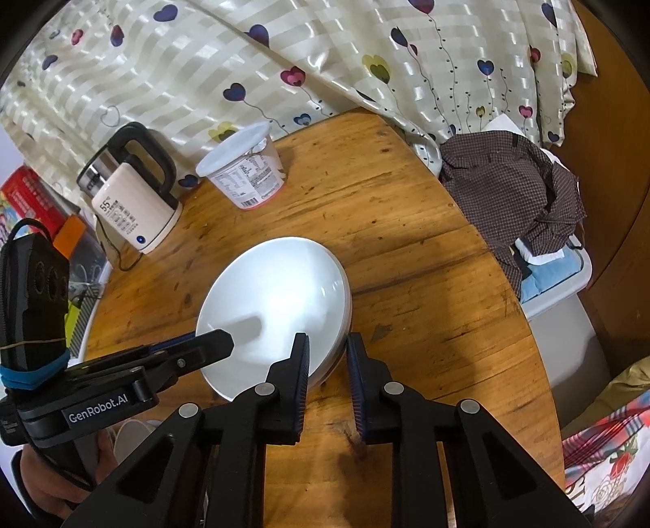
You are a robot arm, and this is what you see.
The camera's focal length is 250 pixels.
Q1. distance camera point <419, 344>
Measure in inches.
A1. About 6.2 in.

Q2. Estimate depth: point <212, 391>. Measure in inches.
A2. About 7.8 in.

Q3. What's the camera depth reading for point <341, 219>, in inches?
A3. About 9.9 in.

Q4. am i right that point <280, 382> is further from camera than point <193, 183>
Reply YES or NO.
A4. NO.

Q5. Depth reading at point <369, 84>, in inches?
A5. About 16.2 in.

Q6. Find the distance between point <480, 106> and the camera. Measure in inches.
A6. About 17.9 in.

